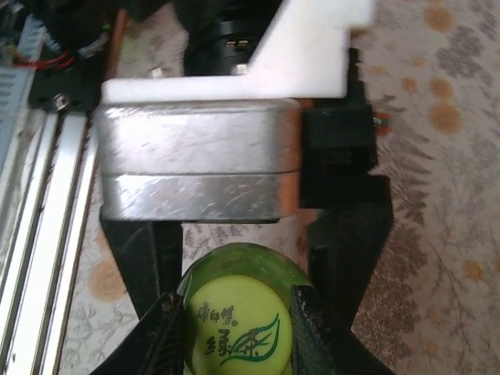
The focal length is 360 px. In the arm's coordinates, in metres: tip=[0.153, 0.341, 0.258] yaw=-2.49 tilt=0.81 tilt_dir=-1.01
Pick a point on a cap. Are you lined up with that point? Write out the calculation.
Cap: pixel (236, 335)
Spot straight below the gripper: (235, 306)
Offset right in the image ≈ 0.000 m
Offset up in the image ≈ -0.006 m
Image right, in the arm's axes = (cos(yaw), sin(yaw)) = (cos(-2.49), sin(-2.49)) = (-0.795, -0.606)
Image up, in the arm's axes = (-sin(yaw), cos(yaw)) = (0.606, -0.795)
Move = offset right × image right + offset up × image up = 0.000 × (-0.795, -0.606) + (-0.006) × (0.606, -0.795) = (-0.004, 0.005) m
Target = tip + move = (0.153, 0.341) + (-0.004, 0.005) = (0.149, 0.346) m
Distance to move = √((-0.004)² + 0.005²) = 0.006 m
Lined up (within 0.02 m)? 0.006 < 0.02, so yes
